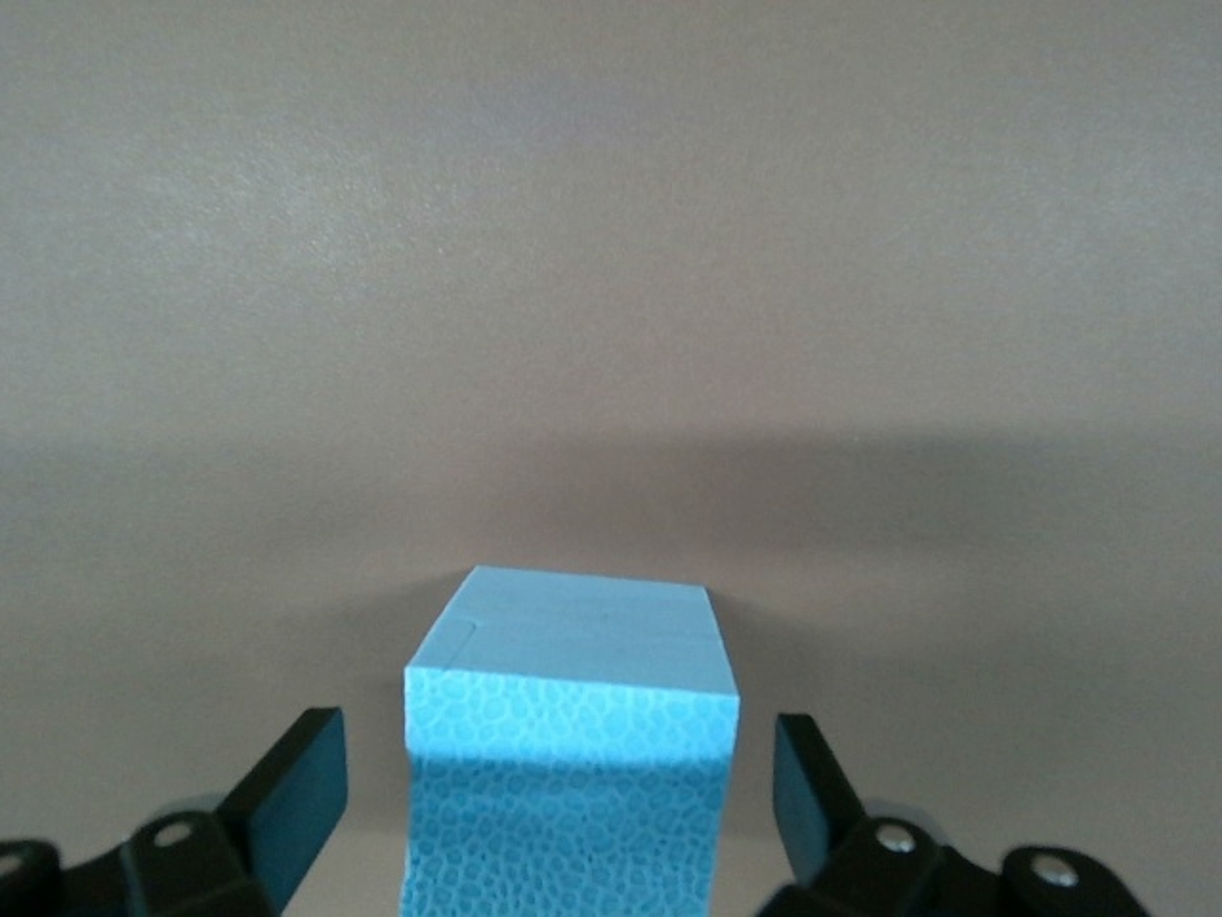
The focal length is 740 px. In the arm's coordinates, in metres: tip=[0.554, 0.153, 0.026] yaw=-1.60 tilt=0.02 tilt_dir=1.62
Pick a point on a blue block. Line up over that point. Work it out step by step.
Blue block: at (575, 747)
Where the gripper would land: (567, 730)
Gap right in the image ≈ 0.005 m
Gap up in the image ≈ 0.012 m (measured parallel to the ground, though from here the point appears below the landing spot)
Image right, in the arm's axes = (cos(yaw), sin(yaw)) = (cos(-1.60), sin(-1.60)) = (-0.029, -1.000)
Image up, in the arm's axes = (-sin(yaw), cos(yaw)) = (1.000, -0.029)
Move = gap right × image right + gap up × image up = 0.005 × (-0.029, -1.000) + 0.012 × (1.000, -0.029) = (0.012, -0.005) m
Goal = tip + move = (0.554, 0.153) + (0.012, -0.005) = (0.566, 0.148) m
Length of the move = √(0.012² + (-0.005)²) = 0.013 m
Already lined up (within 0.02 m)? 0.013 < 0.02, so yes
